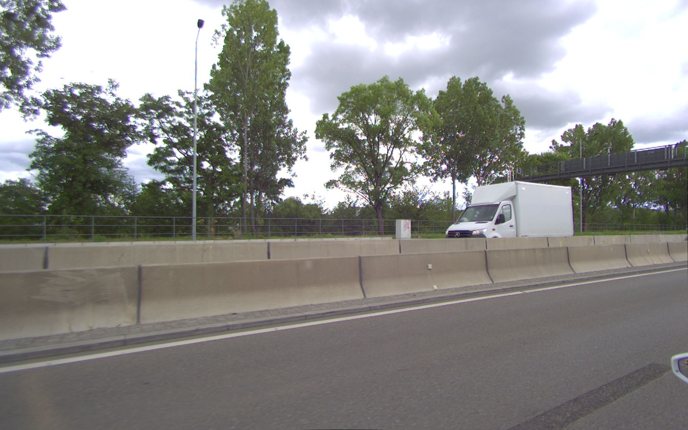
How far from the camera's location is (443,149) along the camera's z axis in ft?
134

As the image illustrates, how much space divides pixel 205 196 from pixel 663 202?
91.4 meters

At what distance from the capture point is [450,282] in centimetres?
752

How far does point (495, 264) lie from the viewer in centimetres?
849

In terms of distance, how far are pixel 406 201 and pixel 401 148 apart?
5.59 meters

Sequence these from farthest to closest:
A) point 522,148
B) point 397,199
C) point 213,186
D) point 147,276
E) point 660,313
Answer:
point 522,148 > point 397,199 > point 213,186 > point 660,313 > point 147,276

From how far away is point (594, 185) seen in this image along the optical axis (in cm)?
5766

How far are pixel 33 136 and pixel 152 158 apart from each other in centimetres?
718

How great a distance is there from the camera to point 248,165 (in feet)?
88.2

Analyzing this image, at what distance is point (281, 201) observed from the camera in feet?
105

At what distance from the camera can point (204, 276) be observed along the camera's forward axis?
5128 mm

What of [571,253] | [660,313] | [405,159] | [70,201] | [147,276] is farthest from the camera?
[405,159]

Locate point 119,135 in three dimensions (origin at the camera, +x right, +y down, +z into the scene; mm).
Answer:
(-14765, -5150, 22953)

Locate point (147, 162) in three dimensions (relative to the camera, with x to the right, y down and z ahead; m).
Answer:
(-14.91, -3.97, 26.36)

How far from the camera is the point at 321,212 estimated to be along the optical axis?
36.2 m

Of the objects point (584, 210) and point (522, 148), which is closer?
point (522, 148)

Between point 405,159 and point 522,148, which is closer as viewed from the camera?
point 405,159

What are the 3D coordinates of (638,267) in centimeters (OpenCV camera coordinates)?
(911, 148, 1102)

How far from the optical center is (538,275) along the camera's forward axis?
28.9 feet

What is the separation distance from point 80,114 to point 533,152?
151 feet

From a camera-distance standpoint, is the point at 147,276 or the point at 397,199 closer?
the point at 147,276

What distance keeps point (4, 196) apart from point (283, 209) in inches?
780

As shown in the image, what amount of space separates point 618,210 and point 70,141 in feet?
282
